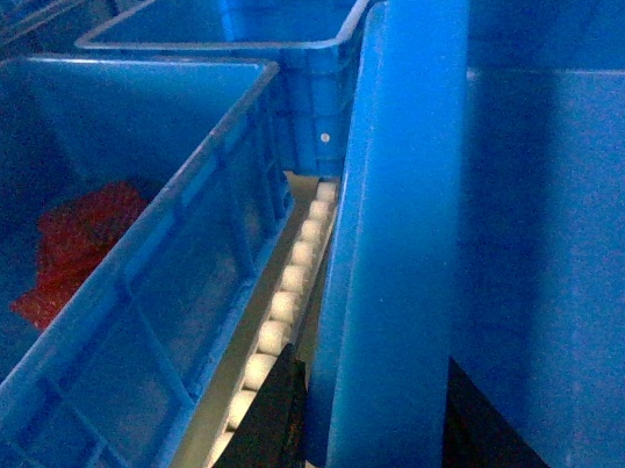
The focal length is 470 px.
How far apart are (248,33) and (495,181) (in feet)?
2.50

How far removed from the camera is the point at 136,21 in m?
0.66

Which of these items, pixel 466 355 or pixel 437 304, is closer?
pixel 437 304

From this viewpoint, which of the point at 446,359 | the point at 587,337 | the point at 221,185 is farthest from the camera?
the point at 221,185

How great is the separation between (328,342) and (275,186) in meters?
0.41

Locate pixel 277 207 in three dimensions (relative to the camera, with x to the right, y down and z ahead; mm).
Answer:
(-37, -28, 497)

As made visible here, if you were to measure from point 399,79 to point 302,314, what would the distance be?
372mm

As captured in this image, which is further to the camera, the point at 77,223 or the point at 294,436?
the point at 77,223

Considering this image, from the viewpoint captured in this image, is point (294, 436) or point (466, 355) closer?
point (294, 436)

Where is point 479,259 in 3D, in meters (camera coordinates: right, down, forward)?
(0.087, 0.013, 0.242)

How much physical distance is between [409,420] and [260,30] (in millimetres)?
929

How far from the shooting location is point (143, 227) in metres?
0.27

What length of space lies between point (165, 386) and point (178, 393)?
0.069ft

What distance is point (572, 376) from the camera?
210 millimetres

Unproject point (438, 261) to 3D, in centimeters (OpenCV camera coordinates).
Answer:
(1.9, 0.4, 7.2)

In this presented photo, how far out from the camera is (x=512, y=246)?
24.3 centimetres

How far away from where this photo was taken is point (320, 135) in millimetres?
531

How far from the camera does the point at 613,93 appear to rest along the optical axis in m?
0.27

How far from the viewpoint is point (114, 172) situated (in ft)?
1.97

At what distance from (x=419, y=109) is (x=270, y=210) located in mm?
399

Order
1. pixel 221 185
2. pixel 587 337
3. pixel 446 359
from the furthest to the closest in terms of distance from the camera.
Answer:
1. pixel 221 185
2. pixel 587 337
3. pixel 446 359

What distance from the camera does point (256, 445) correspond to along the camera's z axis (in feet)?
0.23

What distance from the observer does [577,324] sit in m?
0.22
